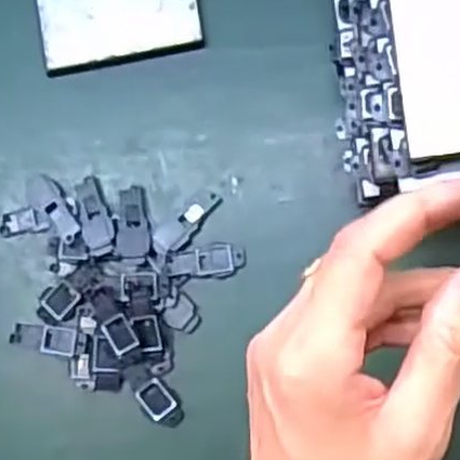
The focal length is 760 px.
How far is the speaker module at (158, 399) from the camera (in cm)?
37.1
